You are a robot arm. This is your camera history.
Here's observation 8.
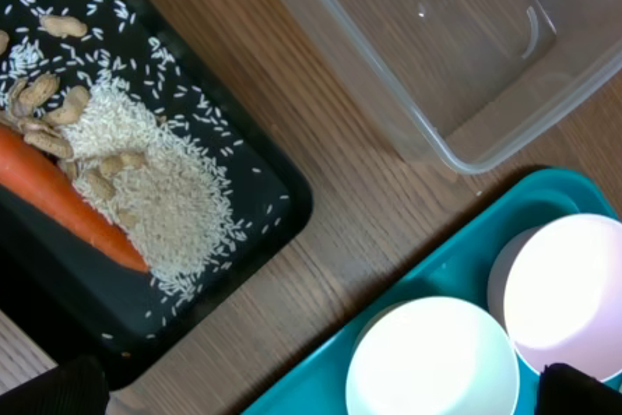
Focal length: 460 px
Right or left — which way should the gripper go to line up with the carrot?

left

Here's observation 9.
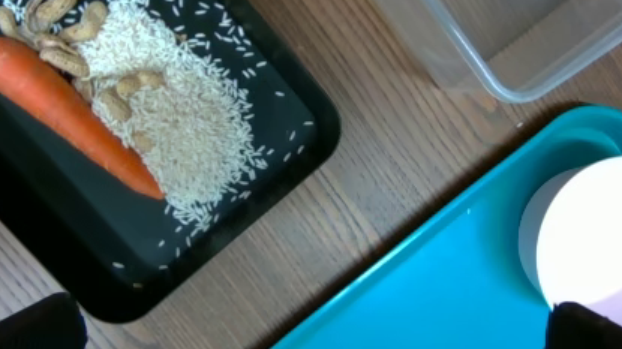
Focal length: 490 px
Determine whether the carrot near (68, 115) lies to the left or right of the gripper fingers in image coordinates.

left

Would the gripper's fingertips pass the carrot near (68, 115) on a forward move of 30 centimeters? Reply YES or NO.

YES

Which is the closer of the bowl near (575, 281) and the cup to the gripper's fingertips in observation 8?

cup

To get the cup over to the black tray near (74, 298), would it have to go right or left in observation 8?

left

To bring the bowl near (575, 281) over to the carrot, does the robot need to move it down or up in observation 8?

up

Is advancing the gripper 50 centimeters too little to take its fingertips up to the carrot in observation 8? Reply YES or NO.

NO

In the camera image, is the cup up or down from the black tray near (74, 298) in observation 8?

down

